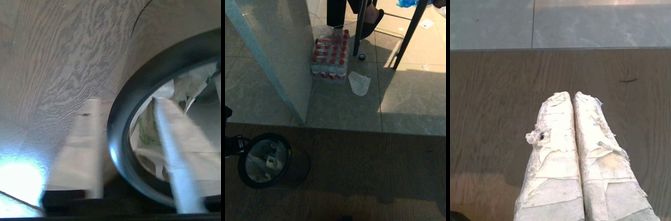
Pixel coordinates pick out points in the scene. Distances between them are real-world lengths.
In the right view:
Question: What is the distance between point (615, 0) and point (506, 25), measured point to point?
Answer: 13.5 inches.

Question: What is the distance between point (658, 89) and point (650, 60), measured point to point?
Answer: 3.5 inches.

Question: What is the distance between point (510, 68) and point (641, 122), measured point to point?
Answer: 15.7 inches.

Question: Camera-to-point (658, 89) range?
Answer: 30.9 inches.

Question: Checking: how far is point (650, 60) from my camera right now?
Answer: 31.9 inches.

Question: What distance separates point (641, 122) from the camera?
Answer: 29.9 inches.

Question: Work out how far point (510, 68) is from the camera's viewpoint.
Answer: 32.4 inches.

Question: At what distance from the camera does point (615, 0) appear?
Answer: 34.7 inches.

